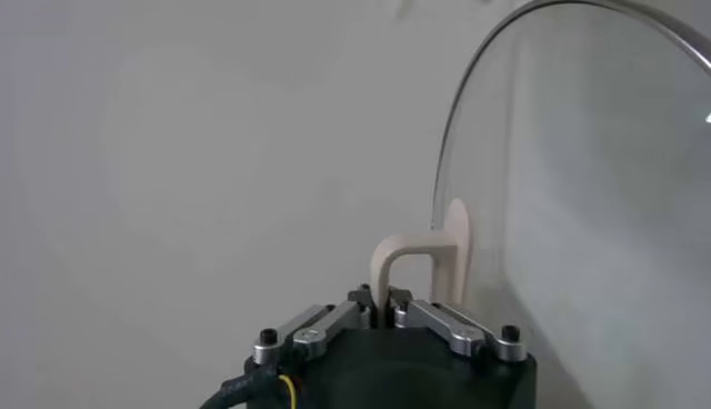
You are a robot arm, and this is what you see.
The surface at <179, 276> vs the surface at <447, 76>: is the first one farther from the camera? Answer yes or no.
yes
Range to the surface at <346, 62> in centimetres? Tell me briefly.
Roughly 53.2 centimeters from the viewpoint.
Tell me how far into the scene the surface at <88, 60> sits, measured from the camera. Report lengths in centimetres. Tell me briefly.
Looks like 53.0 centimeters.
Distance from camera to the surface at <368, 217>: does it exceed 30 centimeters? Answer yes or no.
yes
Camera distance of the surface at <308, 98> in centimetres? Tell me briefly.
I'd say 54.8 centimeters.
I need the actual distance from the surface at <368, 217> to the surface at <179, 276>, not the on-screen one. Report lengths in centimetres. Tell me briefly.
Best guess: 35.6 centimeters.
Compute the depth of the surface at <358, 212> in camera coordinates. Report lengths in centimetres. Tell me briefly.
Looks like 60.8 centimeters.
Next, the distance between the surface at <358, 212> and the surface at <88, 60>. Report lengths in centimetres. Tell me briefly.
46.2 centimeters
